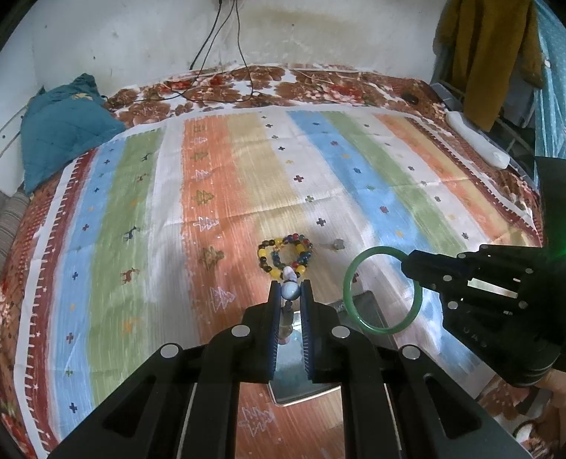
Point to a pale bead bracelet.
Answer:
(290, 289)

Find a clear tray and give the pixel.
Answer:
(304,382)

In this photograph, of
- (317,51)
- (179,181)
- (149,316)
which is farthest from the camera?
(317,51)

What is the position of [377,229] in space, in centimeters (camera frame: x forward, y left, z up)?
(38.5, -16.8, 0.0)

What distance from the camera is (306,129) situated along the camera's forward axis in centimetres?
59.0

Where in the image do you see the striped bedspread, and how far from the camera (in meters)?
(144,195), 0.394 meters

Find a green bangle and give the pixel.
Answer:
(381, 291)

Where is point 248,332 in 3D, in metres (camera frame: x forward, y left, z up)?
(0.076, 0.012, -0.037)

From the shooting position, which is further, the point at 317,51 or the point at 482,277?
the point at 317,51

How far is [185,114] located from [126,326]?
2.049 feet

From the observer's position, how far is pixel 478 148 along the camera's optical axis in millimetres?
706

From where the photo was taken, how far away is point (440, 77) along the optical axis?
912 millimetres

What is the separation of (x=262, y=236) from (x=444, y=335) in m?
0.334

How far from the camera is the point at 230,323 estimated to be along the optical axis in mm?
266

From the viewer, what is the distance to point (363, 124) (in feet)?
2.175

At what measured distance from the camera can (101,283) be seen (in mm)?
274

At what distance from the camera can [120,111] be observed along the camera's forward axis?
1.971 feet

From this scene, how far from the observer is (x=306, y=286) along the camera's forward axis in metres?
0.114

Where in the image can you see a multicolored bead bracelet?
(286,255)

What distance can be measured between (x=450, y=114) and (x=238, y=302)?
1238 millimetres

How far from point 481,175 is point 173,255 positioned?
98.4 centimetres

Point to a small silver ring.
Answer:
[338,244]

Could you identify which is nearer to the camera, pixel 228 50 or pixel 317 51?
pixel 228 50
